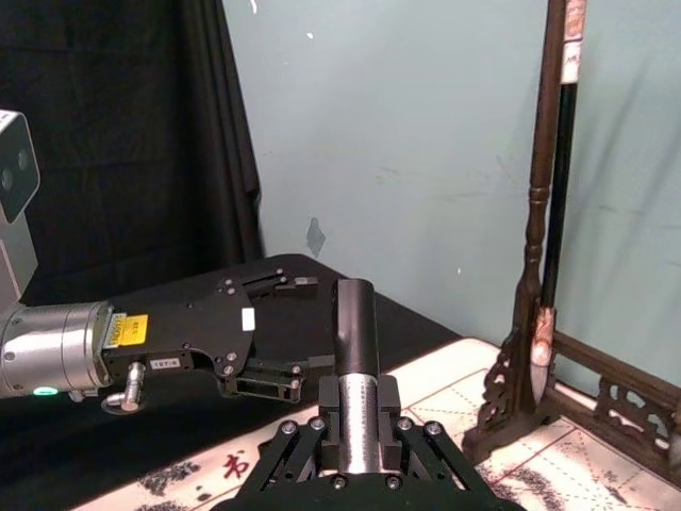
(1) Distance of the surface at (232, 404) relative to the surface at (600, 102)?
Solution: That's roughly 416 millimeters.
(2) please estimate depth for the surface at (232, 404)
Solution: Approximately 409 millimeters.
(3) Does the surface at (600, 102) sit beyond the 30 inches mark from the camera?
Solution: no
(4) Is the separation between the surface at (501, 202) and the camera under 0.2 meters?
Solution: no
